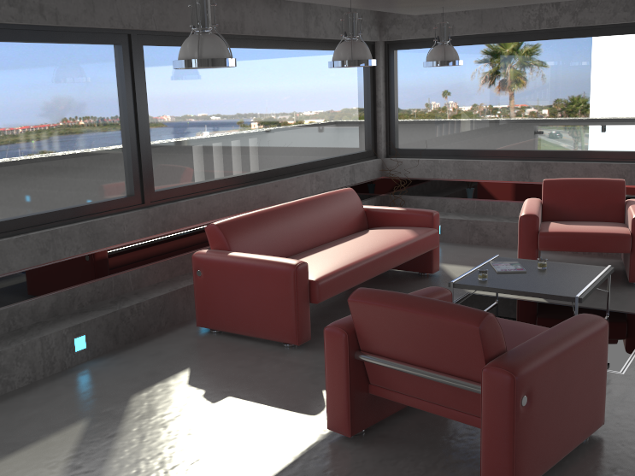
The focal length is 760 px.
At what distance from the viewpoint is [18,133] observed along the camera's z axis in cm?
551

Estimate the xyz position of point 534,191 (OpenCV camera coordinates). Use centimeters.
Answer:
(255, -54, 900)

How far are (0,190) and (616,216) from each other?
18.9ft

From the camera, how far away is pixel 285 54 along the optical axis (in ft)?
27.0

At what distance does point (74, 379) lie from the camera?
17.2ft

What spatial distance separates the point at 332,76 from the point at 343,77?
26cm

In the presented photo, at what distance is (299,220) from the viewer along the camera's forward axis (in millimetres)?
6949

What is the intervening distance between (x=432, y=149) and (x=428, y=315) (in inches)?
249

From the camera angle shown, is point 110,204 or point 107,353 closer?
point 107,353

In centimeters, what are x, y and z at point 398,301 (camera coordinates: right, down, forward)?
(41, 32, 382)

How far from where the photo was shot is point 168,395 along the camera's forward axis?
16.2 feet

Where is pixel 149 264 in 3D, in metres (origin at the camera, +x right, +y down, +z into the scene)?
(-1.46, 0.23, 6.55)

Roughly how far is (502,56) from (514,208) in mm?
1814

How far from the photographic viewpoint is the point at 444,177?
9.57 metres

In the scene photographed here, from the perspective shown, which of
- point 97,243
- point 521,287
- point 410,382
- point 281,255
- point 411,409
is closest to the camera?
point 410,382

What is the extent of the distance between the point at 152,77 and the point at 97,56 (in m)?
0.62

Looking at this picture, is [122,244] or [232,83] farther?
[232,83]

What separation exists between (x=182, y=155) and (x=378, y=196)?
3.62 metres

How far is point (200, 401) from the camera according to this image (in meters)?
4.82

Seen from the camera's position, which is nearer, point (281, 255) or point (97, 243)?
point (97, 243)

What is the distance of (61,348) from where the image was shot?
5.41m

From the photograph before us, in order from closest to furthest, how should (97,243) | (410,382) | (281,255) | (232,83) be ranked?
(410,382)
(97,243)
(281,255)
(232,83)

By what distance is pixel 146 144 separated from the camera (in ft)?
21.4
